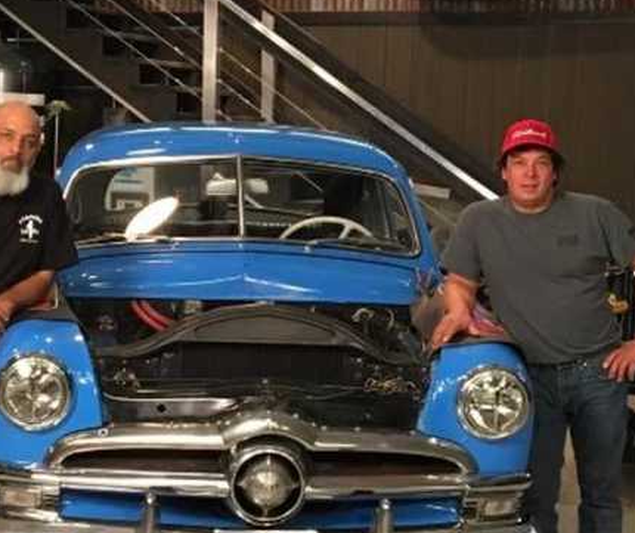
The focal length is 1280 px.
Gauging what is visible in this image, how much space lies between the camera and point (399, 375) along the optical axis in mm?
4051

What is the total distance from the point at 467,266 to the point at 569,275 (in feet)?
1.09

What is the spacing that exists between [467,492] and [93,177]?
2.20 m

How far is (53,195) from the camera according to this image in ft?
13.6

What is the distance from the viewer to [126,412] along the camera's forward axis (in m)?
3.73

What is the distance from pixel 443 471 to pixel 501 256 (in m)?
0.75

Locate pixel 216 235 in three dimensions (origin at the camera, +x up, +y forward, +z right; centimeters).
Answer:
(12, 492, -39)

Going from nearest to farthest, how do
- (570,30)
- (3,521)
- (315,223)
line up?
(3,521) → (315,223) → (570,30)

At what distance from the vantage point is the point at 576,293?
409 centimetres

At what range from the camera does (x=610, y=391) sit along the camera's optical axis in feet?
13.4

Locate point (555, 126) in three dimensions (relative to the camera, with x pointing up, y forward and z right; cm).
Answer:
(113, 1030, 191)

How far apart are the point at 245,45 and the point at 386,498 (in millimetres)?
7729

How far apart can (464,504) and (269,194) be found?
1800 millimetres

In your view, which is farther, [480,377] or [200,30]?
[200,30]

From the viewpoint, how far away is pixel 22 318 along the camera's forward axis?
395cm

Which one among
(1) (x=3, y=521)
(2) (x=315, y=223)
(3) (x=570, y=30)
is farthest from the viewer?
(3) (x=570, y=30)

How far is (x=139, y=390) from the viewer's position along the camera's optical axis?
3.82m

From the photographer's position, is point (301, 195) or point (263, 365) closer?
point (263, 365)

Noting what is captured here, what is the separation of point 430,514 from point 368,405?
1.21 feet

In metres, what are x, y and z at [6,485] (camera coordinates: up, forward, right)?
(-0.64, 3.72, -0.90)

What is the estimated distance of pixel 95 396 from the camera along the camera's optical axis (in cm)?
374

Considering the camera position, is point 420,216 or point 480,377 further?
point 420,216

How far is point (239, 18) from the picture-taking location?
9183 mm
